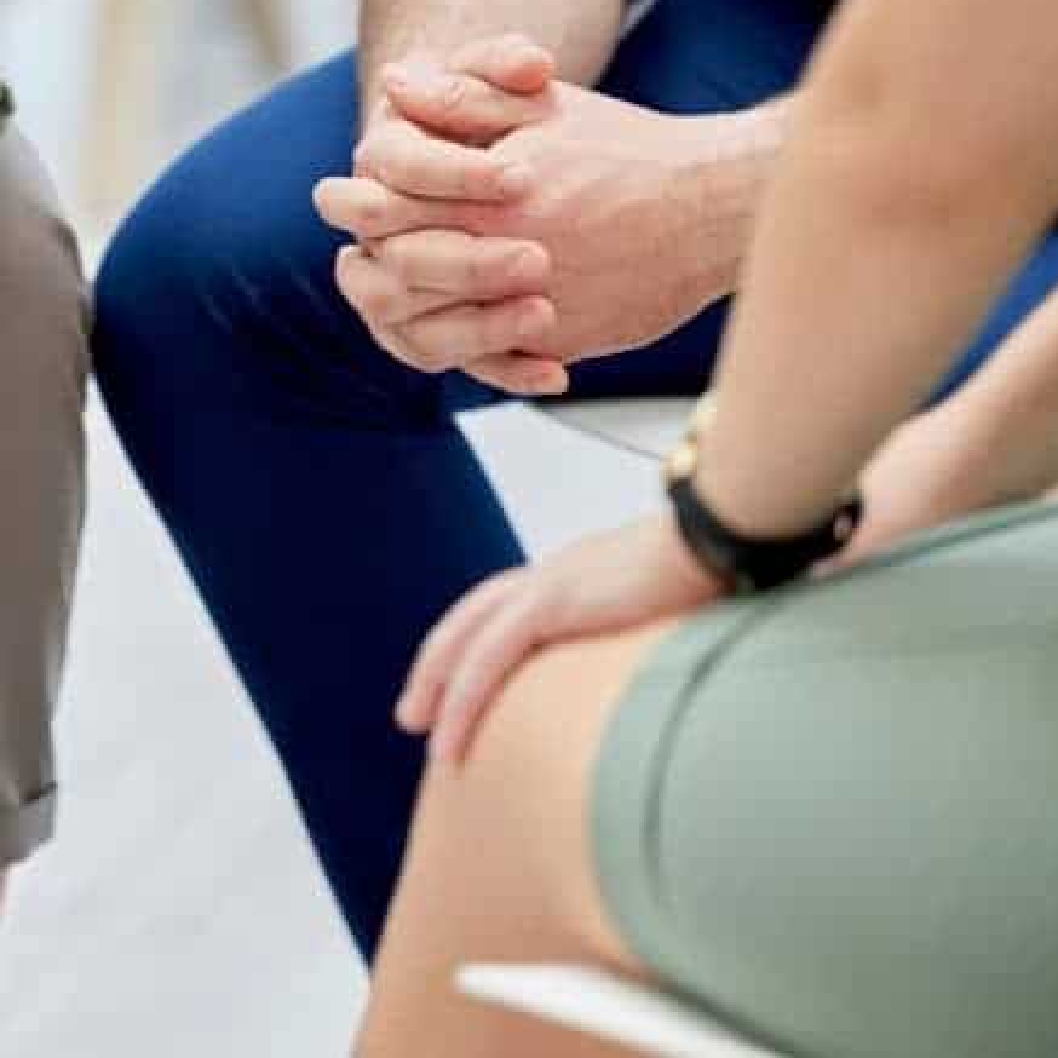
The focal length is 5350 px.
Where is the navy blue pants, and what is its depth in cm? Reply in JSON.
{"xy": [366, 432], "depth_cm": 272.2}
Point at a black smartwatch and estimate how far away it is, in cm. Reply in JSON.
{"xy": [737, 548], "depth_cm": 204.7}
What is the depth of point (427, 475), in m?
2.725
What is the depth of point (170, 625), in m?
3.689
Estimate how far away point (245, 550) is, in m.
2.743
